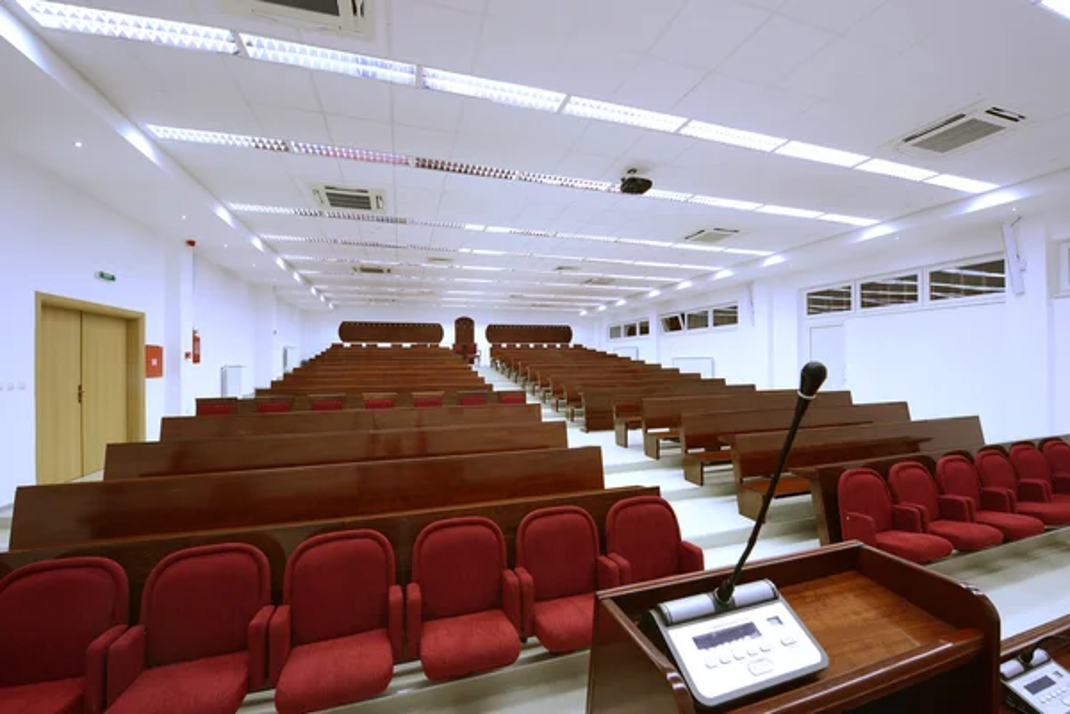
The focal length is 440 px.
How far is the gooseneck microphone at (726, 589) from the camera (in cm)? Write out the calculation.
Edge pixels: (818, 362), (716, 603)
Real size parallel to the image plane: about 40.6 cm
Apparent size = sqrt((818 - 716)^2 + (603 - 362)^2) = 262 px
Depth = focal length * real size / apparent size = 440 * 40.6 / 262 = 68.2 cm
